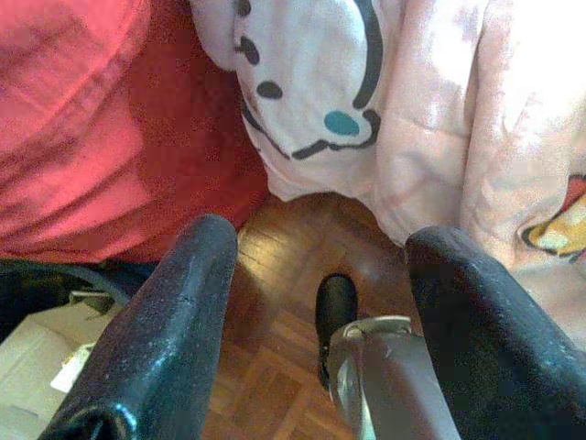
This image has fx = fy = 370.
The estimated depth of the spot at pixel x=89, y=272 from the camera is 389 millimetres.
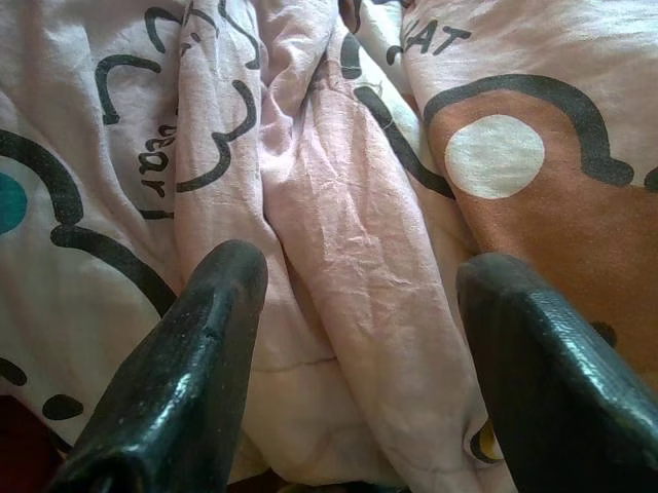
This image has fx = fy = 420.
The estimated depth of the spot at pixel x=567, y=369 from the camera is 60 millimetres.
